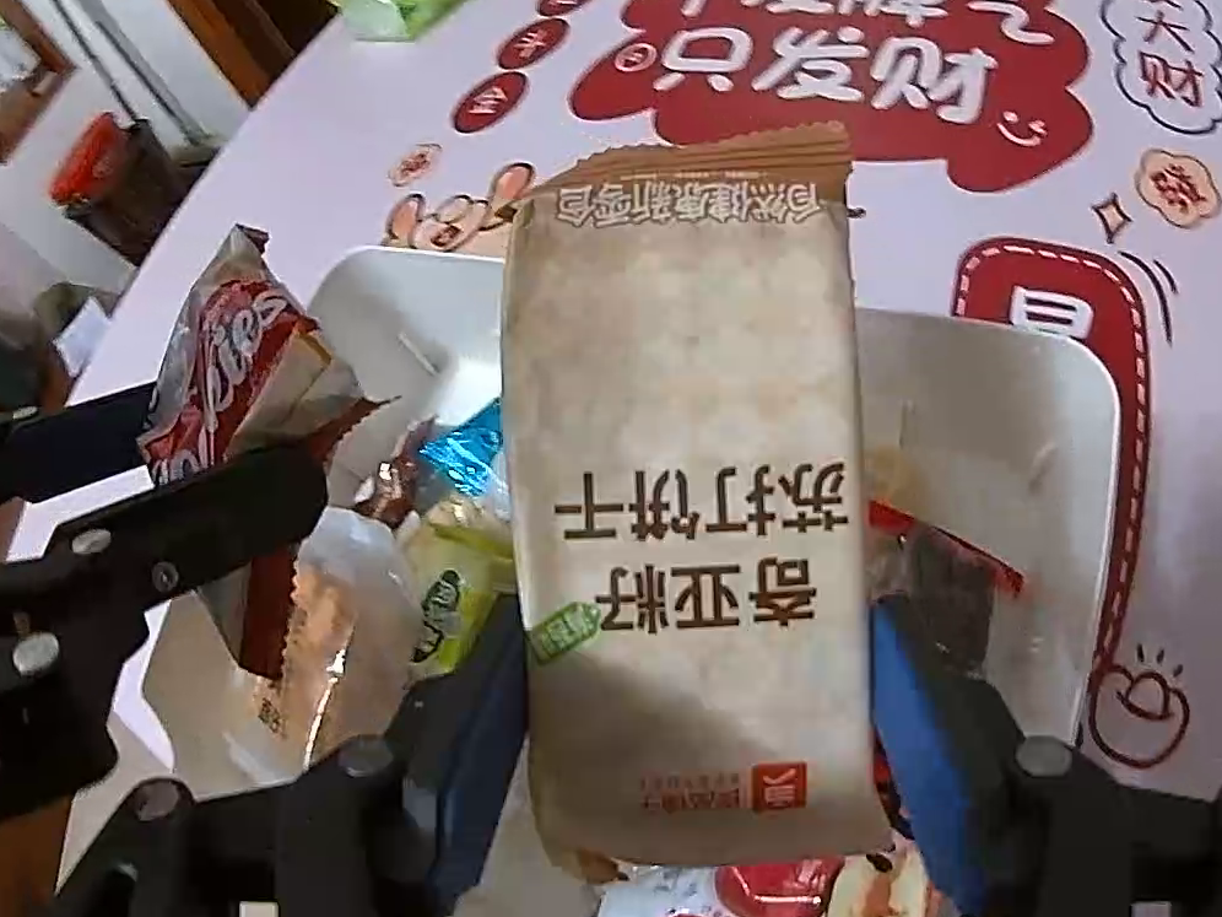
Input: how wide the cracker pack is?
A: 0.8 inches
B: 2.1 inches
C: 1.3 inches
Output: B
